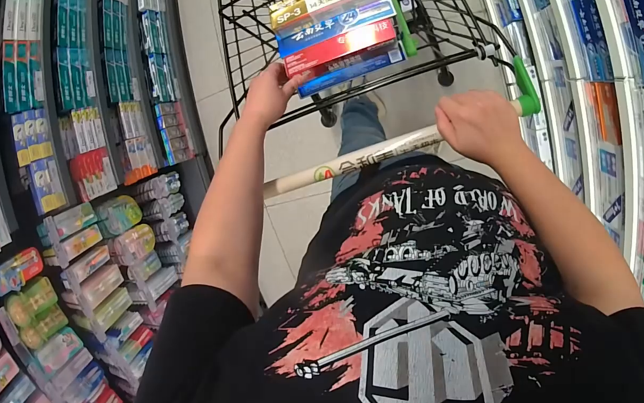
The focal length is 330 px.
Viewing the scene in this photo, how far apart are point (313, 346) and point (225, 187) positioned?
26.9 centimetres

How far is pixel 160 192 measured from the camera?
125.1 centimetres

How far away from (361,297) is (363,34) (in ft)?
1.45

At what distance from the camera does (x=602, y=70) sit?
49.7cm

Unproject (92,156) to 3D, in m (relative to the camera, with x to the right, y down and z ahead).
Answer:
(-0.800, -0.126, 0.919)

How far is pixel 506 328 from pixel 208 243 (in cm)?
32.8

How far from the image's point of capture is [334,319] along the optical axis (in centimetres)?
22.2

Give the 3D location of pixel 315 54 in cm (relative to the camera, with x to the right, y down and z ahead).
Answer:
(-1.7, -25.4, 53.2)

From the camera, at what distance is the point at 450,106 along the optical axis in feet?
1.33

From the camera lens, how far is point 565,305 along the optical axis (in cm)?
21.5

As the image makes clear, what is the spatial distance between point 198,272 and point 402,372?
0.24m

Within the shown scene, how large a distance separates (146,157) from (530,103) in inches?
50.90

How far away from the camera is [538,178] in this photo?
1.154 feet

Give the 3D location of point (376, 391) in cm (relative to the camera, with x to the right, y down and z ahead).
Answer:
(2.9, 12.0, 18.0)

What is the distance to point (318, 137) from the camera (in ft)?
4.30

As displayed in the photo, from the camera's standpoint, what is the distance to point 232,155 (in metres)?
0.45

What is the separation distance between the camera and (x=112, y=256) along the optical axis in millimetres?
1060

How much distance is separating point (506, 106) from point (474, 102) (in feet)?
0.16
